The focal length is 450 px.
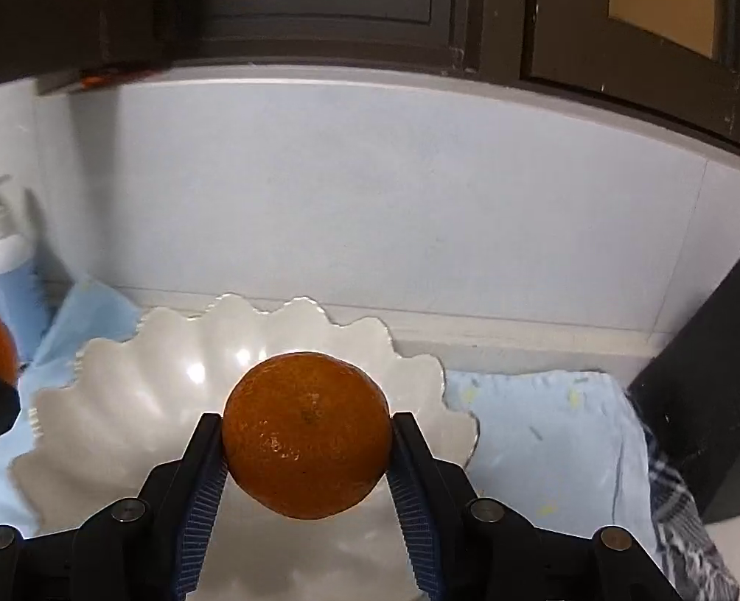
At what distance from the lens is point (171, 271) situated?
1.209 feet

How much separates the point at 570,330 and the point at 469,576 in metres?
0.375

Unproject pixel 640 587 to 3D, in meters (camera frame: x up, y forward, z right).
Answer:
(-0.048, 0.056, 0.049)

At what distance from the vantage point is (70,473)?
0.225 m

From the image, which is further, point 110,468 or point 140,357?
point 140,357

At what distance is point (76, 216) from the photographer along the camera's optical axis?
337mm

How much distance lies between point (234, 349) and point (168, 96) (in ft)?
0.683

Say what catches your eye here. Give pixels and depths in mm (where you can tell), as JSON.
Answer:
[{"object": "light blue cloth", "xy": [544, 421], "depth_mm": 348}, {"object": "checked towel", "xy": [691, 539]}]

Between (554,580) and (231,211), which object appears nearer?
(554,580)

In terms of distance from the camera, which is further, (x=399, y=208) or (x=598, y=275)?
(x=598, y=275)

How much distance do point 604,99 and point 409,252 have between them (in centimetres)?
23.9

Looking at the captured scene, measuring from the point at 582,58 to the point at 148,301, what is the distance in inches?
17.85

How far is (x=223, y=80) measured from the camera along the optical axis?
0.944 feet

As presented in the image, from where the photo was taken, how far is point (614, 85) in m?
0.341

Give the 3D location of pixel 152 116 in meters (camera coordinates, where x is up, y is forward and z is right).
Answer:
(0.142, 0.297, -0.162)

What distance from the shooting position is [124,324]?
0.365 m

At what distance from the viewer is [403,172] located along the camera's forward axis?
0.326 metres

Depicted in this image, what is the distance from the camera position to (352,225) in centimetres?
34.8
